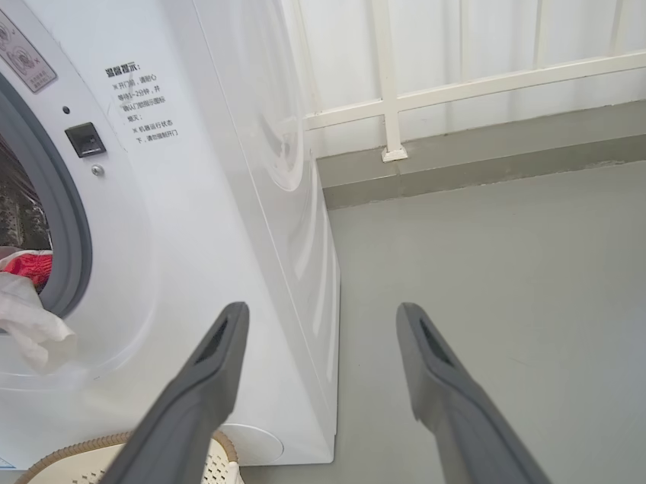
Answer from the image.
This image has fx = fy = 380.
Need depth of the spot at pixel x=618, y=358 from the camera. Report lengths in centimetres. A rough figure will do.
~55 centimetres
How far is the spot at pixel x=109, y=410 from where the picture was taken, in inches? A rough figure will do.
~17 inches
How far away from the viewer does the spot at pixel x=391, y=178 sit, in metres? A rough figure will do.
~1.11 metres
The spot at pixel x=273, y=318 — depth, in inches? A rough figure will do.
~13 inches
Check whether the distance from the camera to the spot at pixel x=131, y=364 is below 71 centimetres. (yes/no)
Yes
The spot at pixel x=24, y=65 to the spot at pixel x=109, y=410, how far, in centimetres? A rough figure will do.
~37 centimetres
